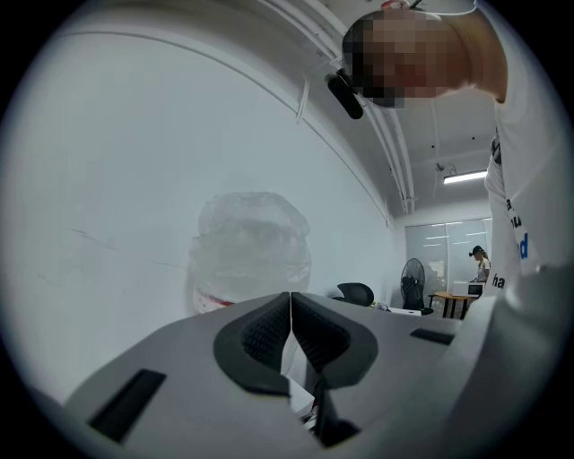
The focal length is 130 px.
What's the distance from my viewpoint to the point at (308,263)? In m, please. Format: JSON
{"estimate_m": 0.247}
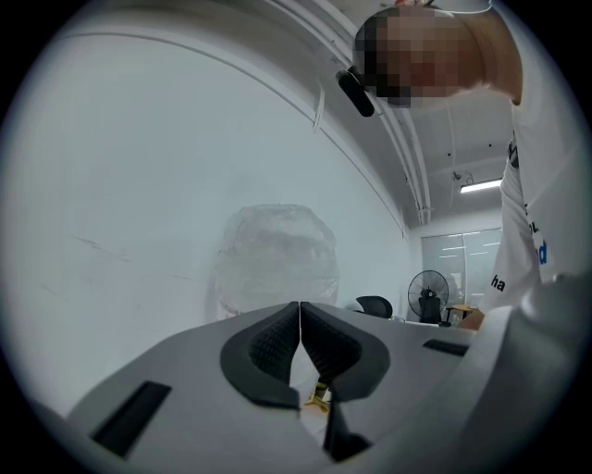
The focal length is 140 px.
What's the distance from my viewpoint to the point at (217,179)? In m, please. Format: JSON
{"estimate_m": 0.366}
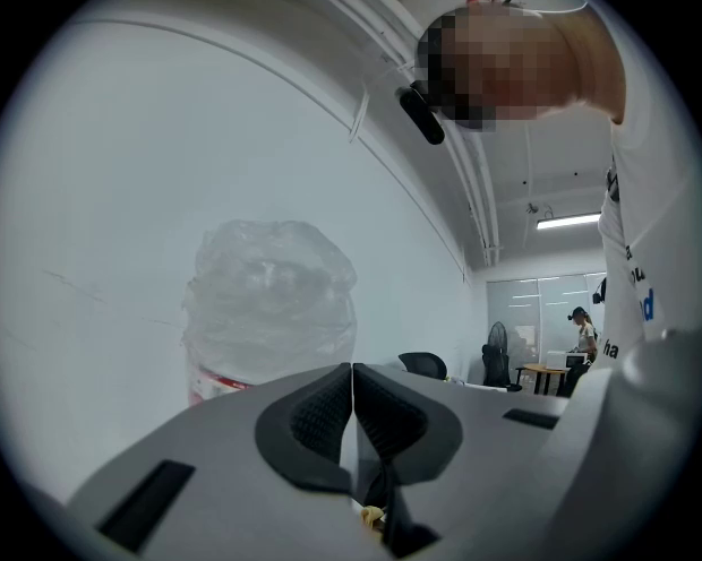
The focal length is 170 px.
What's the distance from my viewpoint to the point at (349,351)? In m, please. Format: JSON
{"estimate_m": 0.217}
